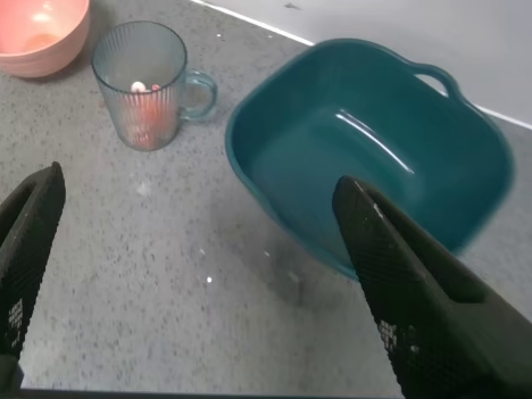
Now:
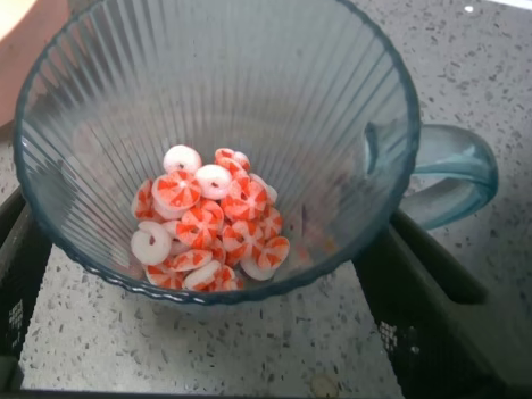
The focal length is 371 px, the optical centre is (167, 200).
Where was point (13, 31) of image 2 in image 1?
[71, 32]
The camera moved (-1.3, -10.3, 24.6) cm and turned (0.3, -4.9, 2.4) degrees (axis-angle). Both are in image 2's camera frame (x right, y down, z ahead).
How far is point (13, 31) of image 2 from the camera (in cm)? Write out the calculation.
In image 1: (71, 32)
Lens distortion: small
Corrected for the turn = (71, 32) rotated by (-0.3, 4.9, -2.4) degrees = (98, 41)
Parallax in x = 98 − 13 = 85 px
Pixels from centre = 98 − 167 = -69 px
Depth = (focal length × move right − pixels from centre × move ahead) / parallax = (371 × (-1.3) − (-69) × 24.6) / 85 = (-482.3 − (-1697.4)) / 85 = 1215.1 / 85 = 14.3 cm
